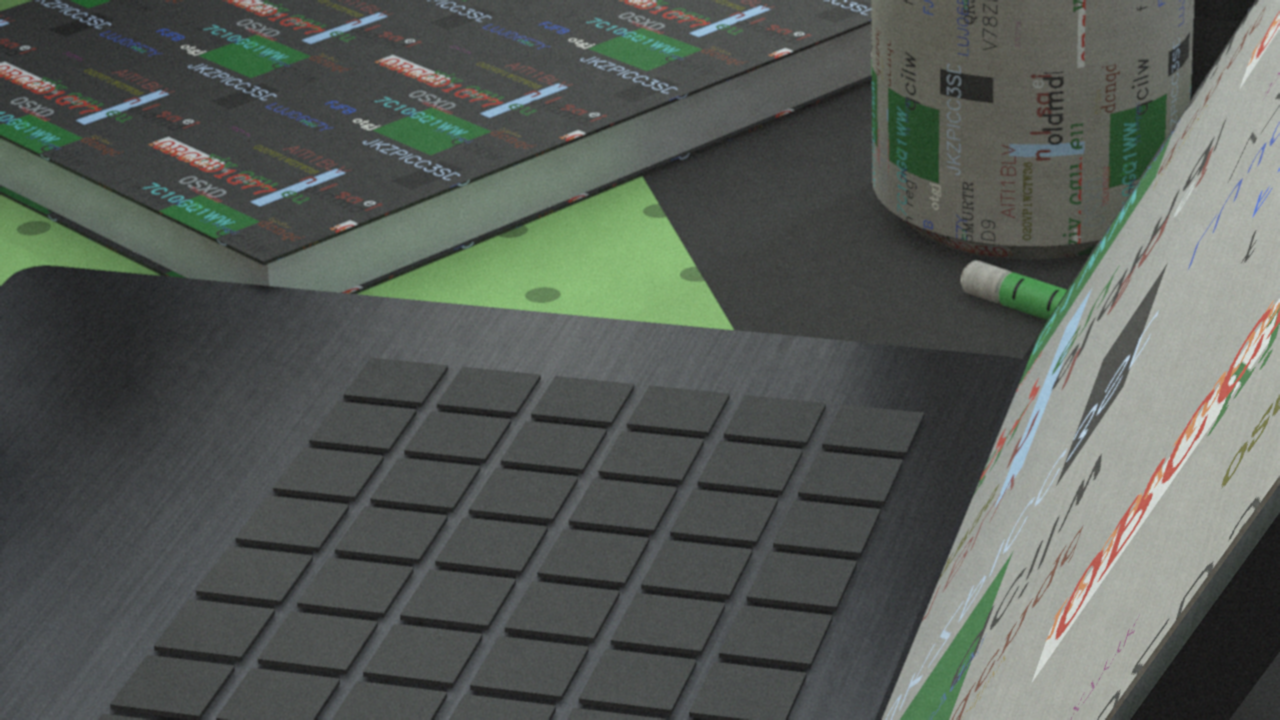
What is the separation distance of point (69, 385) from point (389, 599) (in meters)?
0.11

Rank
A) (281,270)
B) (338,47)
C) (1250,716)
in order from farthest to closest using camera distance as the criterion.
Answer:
(338,47) → (281,270) → (1250,716)

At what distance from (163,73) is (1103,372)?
348mm

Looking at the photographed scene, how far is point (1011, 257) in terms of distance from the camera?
785 mm

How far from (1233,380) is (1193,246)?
0.12 meters

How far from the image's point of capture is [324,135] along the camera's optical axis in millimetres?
816

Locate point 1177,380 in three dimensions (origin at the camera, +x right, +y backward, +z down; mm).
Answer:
(69, -474, 3)

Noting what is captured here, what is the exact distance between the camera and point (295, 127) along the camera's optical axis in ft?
2.69

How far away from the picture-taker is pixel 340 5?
886mm

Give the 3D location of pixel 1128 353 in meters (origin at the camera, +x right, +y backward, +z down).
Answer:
(0.072, -0.544, -0.001)

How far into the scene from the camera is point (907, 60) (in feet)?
2.54

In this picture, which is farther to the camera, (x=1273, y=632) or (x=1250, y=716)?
(x=1250, y=716)

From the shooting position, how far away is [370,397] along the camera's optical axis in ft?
2.33

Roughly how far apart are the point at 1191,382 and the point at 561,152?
36.5 centimetres

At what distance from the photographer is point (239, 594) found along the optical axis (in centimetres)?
64.4

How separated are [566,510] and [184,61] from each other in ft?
0.76

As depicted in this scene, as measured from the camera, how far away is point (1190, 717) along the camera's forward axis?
36.5cm

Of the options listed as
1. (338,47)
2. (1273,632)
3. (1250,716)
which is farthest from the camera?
(338,47)

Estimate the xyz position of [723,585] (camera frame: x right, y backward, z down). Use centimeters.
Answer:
(1.5, -64.1, 3.9)

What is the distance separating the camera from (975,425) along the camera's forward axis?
2.272ft

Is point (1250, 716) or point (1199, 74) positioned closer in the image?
point (1250, 716)

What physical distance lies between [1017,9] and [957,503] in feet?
0.43

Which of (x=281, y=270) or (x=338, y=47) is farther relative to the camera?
(x=338, y=47)
